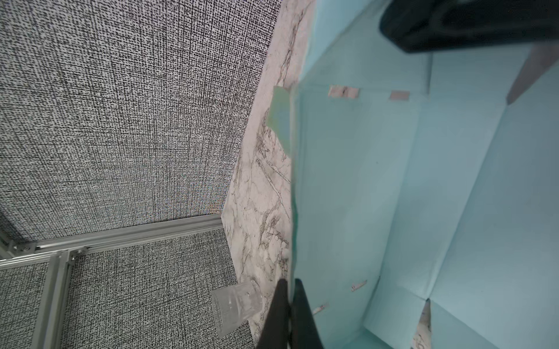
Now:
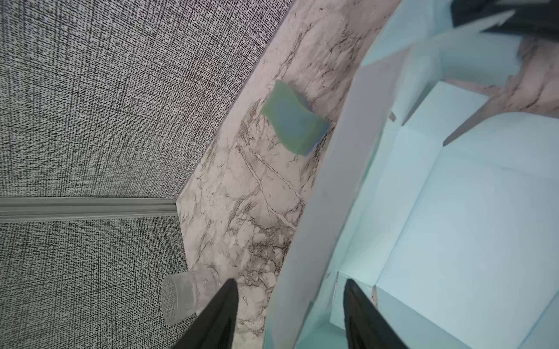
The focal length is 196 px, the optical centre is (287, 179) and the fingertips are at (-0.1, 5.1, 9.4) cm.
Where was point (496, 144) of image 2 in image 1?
out of view
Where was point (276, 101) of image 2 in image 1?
[277, 109]
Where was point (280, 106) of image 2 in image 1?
[280, 114]
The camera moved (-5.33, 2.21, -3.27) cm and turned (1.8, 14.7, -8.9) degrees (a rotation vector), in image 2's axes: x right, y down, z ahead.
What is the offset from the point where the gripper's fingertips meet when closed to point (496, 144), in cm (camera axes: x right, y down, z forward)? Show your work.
Same point in image 1: out of view, so can't triangulate
Depth by eye ≈ 15.6 cm
Right of the camera ≈ 16.7 cm
Down from the camera ≈ -2.6 cm
From the fingertips = (right, down, depth) - fingertips = (16.7, -2.6, 15.6) - (-0.1, 5.1, 9.4) = (16.8, -7.7, 6.2) cm
If I closed now, would that point be between the fingertips? no
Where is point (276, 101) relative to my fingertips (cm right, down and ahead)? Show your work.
Same point in image 1: (277, 109)
Lens distortion: small
Without the rotation = (277, 109) rotated by (-1.8, -14.7, 8.9) degrees = (236, 109)
Shift in x = 236 - 276 = -40 px
Pixels from centre = 236 - 287 = -51 px
Depth = (focal length × move right - pixels from centre × move ahead) / shift = (196 × (-5.33) - (-51) × (-3.27)) / (-40) = (-1044.68 - 166.77) / (-40) = -1211.45 / (-40) = 30.3 cm
Right of the camera ≈ -1.7 cm
Down from the camera ≈ -11.3 cm
From the fingertips = (right, down, depth) - fingertips = (-1.7, -11.3, 30.3) - (-0.1, 5.1, 9.4) = (-1.6, -16.4, 20.9) cm
If I closed now, would that point be between the fingertips? no
